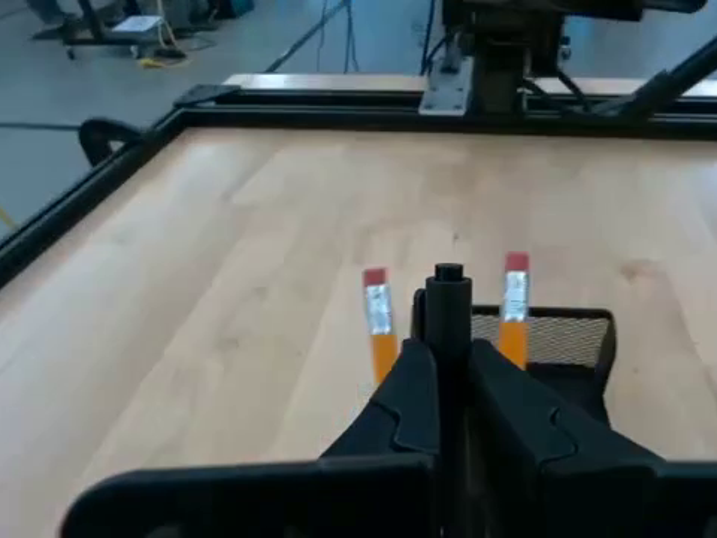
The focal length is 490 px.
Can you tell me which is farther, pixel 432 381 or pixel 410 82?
pixel 410 82

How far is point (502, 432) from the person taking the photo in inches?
2.73

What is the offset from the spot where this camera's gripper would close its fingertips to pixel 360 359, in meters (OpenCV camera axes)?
(-0.019, 0.035, 0.189)

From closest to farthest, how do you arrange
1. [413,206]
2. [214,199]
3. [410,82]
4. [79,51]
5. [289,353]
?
[289,353] < [413,206] < [214,199] < [410,82] < [79,51]

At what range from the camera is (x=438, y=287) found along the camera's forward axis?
0.326 feet

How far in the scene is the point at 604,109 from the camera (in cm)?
47.6

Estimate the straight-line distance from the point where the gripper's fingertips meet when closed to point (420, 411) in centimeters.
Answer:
3.9

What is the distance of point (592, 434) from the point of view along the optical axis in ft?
0.199

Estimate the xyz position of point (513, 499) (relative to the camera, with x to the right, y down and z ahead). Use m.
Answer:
(0.022, 0.033, 0.067)

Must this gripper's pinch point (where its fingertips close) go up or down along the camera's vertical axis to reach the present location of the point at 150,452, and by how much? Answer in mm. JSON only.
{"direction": "down", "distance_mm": 77}

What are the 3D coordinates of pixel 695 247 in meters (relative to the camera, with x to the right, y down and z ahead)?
(0.254, -0.016, 0.339)

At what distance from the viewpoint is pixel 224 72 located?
3429 mm

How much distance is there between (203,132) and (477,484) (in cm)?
56.6

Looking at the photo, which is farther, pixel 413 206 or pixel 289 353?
pixel 413 206

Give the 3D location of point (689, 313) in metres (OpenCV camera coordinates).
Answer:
(0.215, 0.029, 0.292)

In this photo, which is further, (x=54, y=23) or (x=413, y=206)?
(x=54, y=23)

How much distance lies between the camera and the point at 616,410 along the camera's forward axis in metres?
0.248

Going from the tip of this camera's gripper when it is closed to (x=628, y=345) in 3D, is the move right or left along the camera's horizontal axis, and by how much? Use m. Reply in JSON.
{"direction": "right", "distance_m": 0.143}

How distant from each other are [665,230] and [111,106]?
11.220 feet

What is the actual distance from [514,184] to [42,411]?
386mm

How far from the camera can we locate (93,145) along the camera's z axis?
0.550 meters

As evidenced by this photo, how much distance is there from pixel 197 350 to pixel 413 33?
350.2cm

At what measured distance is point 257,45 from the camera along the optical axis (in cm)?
387.2

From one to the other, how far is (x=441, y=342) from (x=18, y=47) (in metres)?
5.440

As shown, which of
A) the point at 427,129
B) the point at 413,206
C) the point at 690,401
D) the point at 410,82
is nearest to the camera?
the point at 690,401

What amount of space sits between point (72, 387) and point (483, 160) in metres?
0.382

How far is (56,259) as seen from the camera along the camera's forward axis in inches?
16.32
